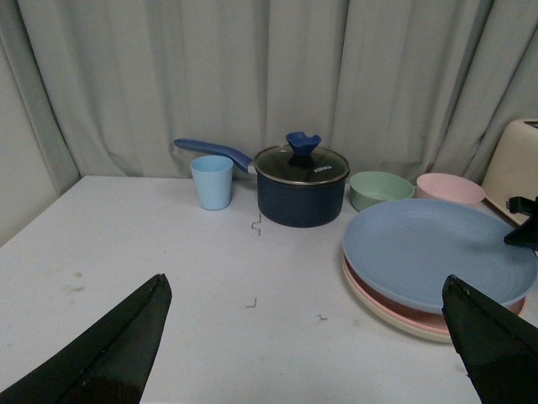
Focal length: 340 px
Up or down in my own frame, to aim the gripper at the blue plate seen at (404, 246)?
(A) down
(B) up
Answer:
(A) down
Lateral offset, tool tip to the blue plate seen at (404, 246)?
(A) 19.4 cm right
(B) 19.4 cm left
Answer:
(A) 19.4 cm right
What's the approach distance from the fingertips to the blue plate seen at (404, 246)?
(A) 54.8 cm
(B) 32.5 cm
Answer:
(B) 32.5 cm
